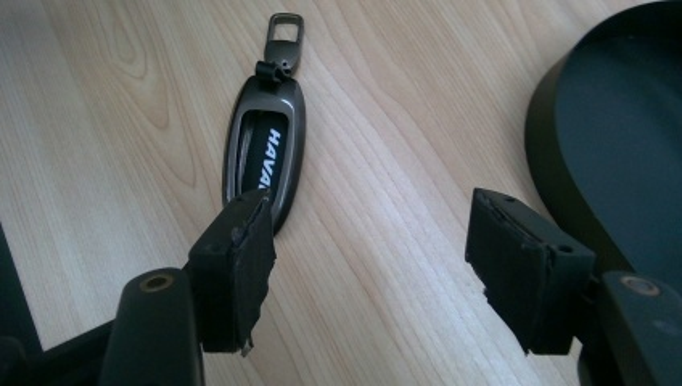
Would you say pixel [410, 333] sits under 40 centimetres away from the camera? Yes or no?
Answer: Yes.
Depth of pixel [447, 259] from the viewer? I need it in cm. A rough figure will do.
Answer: 19 centimetres.
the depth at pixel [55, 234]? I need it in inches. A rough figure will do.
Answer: 7 inches.
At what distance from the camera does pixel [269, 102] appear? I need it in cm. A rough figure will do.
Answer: 18 centimetres.
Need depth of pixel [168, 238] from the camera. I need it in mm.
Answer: 187 millimetres.
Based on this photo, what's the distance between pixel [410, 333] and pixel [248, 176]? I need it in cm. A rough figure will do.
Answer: 12 centimetres.
